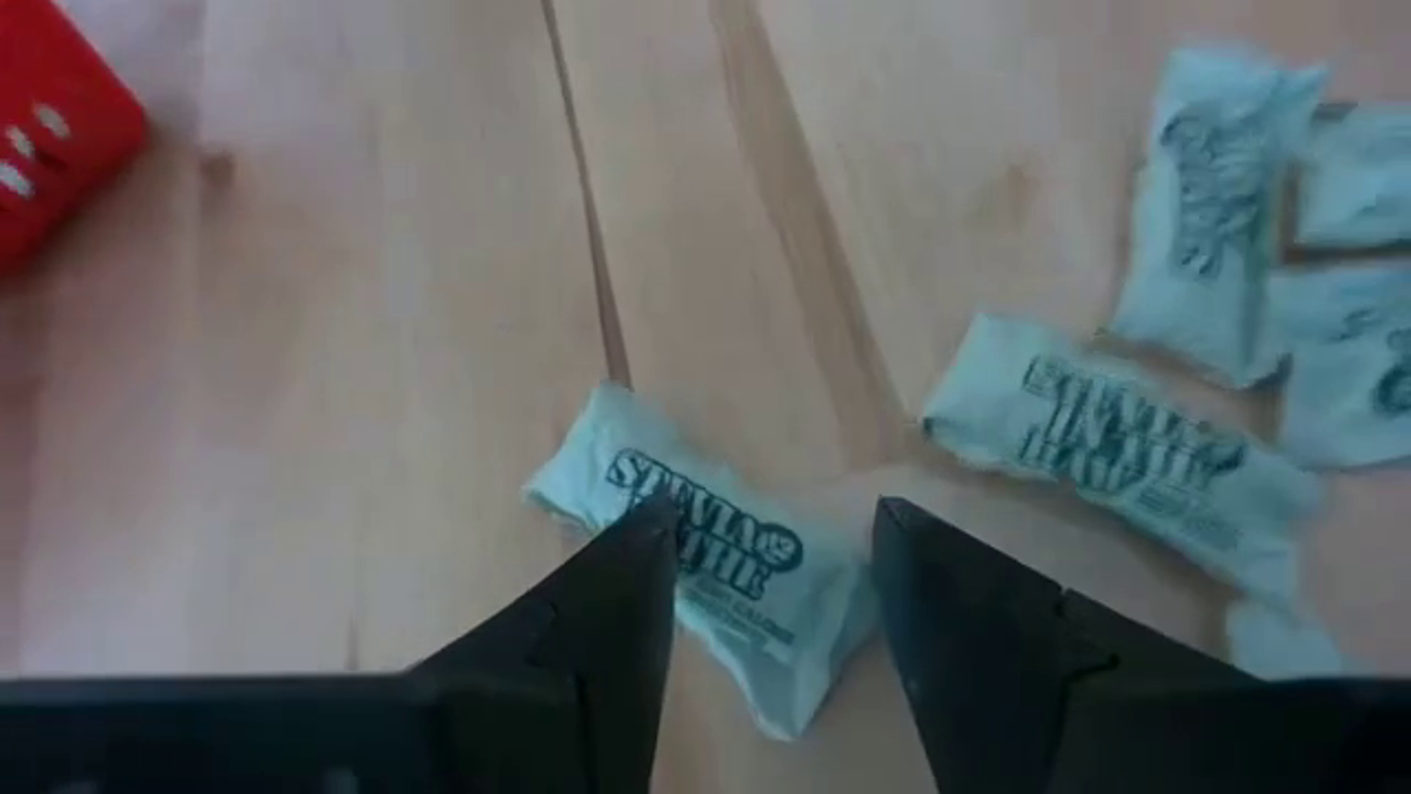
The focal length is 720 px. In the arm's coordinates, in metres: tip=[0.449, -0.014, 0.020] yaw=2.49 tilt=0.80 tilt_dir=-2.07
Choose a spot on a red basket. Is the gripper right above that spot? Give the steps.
Red basket: at (71, 113)
Where the gripper would land: (778, 528)
Offset right in the image ≈ -0.142 m
Offset up in the image ≈ 0.088 m
Image right, in the arm's axes = (cos(yaw), sin(yaw)) = (cos(2.49), sin(2.49)) = (-0.795, 0.606)
Image up, in the arm's axes = (-sin(yaw), cos(yaw)) = (-0.606, -0.795)
Move = offset right * image right + offset up * image up = -0.142 * (-0.795, 0.606) + 0.088 * (-0.606, -0.795) = (0.060, -0.156) m
New position = tip + move = (0.449, -0.014) + (0.060, -0.156) = (0.509, -0.170) m
Length of the move = sqrt(0.060^2 + (-0.156)^2) = 0.167 m
Lined up (within 0.02 m)? 0.167 >= 0.02, so no
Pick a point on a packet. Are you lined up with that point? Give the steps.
Packet: at (1046, 411)
Where the gripper would land: (778, 528)
Offset right in the image ≈ 0.041 m
Offset up in the image ≈ 0.015 m
Image right, in the arm's axes = (cos(yaw), sin(yaw)) = (cos(2.49), sin(2.49)) = (-0.795, 0.606)
Image up, in the arm's axes = (-sin(yaw), cos(yaw)) = (-0.606, -0.795)
Move = offset right * image right + offset up * image up = 0.041 * (-0.795, 0.606) + 0.015 * (-0.606, -0.795) = (-0.042, 0.013) m
New position = tip + move = (0.449, -0.014) + (-0.042, 0.013) = (0.407, -0.001) m
Length of the move = sqrt((-0.042)^2 + 0.013^2) = 0.044 m
Lined up (within 0.02 m)? 0.044 >= 0.02, so no
